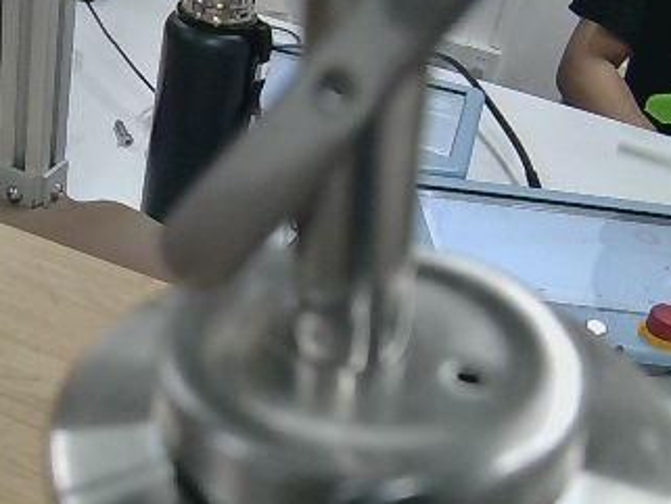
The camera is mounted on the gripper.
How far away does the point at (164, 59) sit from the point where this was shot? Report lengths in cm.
67.0 cm

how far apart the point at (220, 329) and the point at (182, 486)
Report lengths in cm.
2.4 cm

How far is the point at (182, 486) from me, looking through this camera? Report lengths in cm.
12.8 cm

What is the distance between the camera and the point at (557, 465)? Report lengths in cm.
12.7 cm

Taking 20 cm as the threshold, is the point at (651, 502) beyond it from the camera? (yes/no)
no

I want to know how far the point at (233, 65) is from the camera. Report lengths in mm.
655 mm

